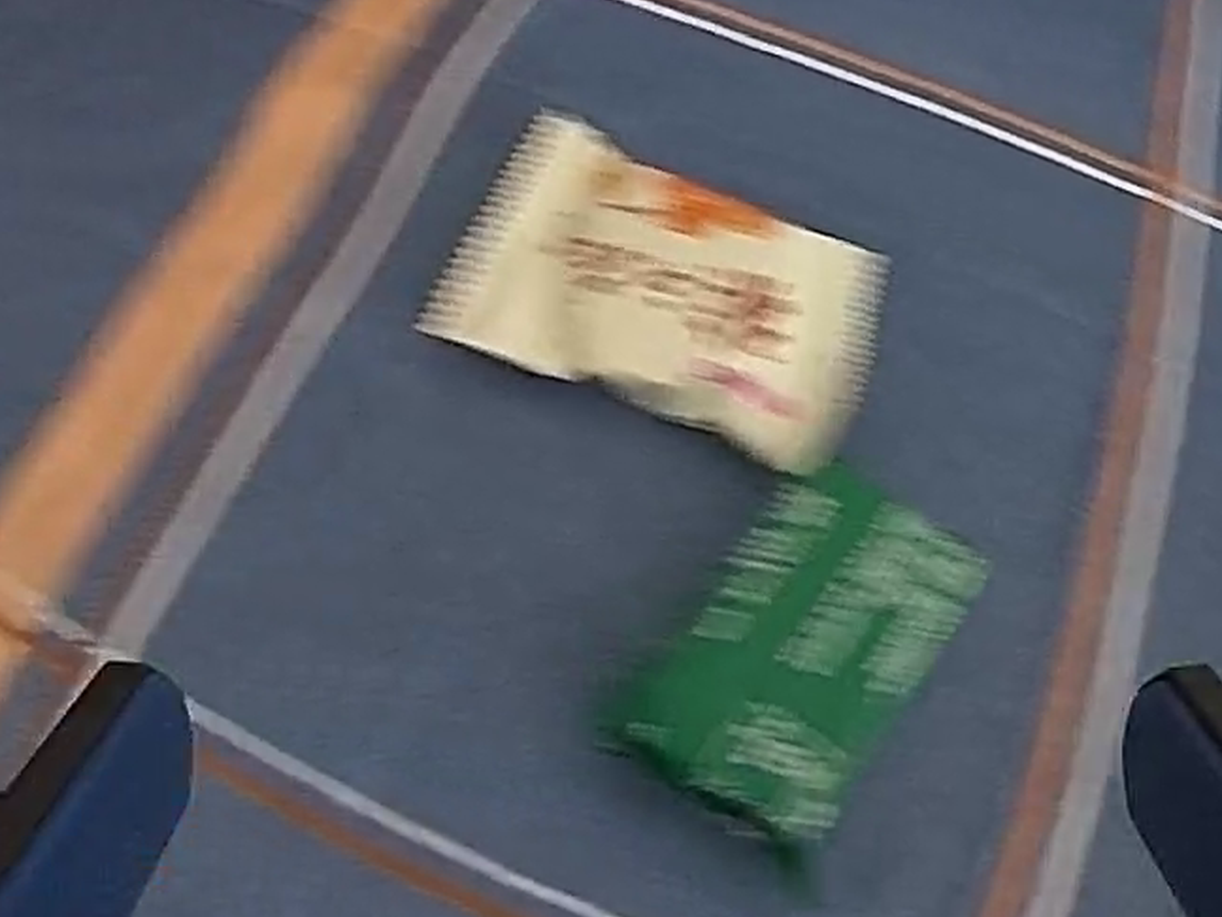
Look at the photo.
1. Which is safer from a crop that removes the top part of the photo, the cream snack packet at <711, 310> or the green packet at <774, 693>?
the green packet
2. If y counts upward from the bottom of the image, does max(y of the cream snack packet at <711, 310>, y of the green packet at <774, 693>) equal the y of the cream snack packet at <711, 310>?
yes
